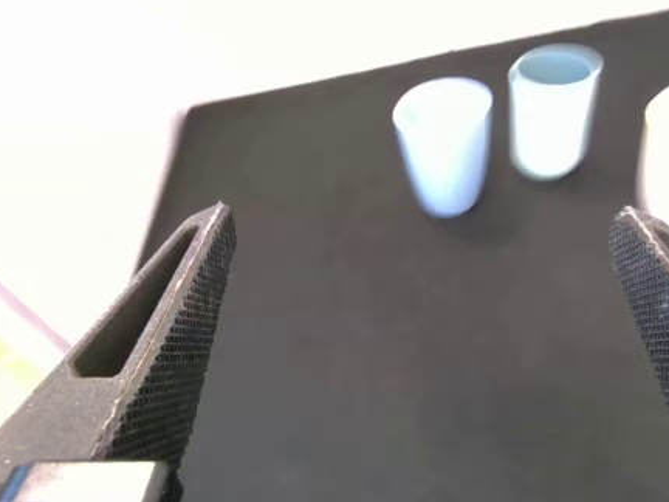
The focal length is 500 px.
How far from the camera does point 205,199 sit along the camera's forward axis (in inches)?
22.86

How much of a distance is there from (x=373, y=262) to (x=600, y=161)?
238 mm

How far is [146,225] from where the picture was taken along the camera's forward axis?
1.892ft

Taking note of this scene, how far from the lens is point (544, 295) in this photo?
379 millimetres

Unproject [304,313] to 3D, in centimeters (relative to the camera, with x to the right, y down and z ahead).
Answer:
(-2.4, 5.3, 43.0)

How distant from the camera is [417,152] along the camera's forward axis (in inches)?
16.17

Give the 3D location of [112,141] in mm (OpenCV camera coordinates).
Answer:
(-254, -126, 595)

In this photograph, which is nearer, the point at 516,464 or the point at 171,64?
the point at 516,464

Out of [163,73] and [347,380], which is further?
[163,73]

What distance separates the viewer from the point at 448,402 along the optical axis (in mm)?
343

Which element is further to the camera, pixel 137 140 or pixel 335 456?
pixel 137 140

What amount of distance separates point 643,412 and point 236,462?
274 millimetres

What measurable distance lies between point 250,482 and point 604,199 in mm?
369

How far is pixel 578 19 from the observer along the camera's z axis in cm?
65.4

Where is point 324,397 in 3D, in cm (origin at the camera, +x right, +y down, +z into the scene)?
(-0.6, 10.8, 37.2)

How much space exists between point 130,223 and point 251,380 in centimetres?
25.7

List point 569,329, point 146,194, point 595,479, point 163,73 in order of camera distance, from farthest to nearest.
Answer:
point 163,73 → point 146,194 → point 569,329 → point 595,479

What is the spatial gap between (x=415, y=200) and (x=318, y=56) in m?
0.329

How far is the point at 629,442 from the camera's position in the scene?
0.965 ft

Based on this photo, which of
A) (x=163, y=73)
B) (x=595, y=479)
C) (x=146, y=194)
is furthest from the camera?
(x=163, y=73)

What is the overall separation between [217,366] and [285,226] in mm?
158

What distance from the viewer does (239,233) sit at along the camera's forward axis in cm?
52.4

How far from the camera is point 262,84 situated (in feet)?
2.419
